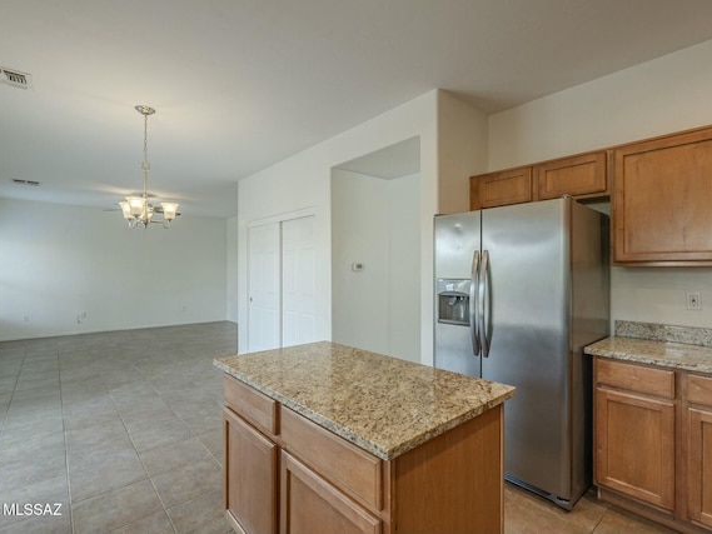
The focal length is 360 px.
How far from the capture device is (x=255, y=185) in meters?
5.16

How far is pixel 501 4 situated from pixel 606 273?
1.77 metres

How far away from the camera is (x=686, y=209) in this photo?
202 centimetres

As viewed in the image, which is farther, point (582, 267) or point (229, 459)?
point (582, 267)

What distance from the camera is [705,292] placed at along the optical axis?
2186mm

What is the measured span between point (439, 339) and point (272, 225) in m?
3.01

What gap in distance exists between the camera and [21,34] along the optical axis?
2026mm

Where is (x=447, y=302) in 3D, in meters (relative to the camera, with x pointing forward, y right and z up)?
(2.58, 0.65, -0.25)

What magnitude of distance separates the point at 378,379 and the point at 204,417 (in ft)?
8.42

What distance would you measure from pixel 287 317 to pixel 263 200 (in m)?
1.64

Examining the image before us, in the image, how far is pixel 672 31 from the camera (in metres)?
2.08

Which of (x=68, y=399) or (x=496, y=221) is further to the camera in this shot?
(x=68, y=399)

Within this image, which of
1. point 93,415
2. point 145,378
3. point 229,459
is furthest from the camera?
point 145,378

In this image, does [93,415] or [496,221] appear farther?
[93,415]

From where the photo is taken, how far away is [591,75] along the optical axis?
254 cm

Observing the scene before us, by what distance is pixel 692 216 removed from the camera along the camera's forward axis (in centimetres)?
200

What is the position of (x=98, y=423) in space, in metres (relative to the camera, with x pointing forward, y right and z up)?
(3.25, -2.32, -1.41)

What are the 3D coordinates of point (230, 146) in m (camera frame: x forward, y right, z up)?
(4.00, -1.38, 1.33)

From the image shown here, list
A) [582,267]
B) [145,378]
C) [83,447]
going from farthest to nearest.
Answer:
[145,378] → [83,447] → [582,267]

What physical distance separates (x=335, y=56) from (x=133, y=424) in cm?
345

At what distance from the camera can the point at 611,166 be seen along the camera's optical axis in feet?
7.53

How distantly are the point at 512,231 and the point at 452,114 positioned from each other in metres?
1.20

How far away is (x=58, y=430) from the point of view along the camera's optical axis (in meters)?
3.10
